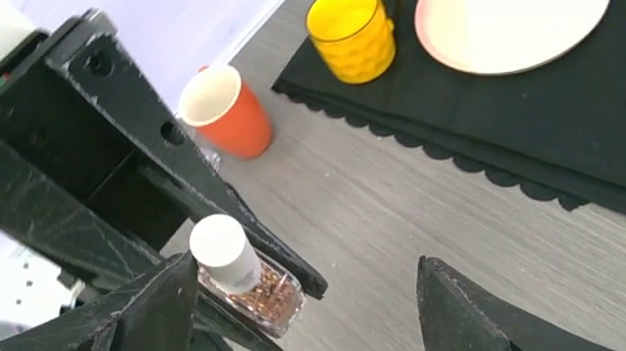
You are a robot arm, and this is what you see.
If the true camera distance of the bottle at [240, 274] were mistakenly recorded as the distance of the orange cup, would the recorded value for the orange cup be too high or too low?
Too low

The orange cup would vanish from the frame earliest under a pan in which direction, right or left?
Right

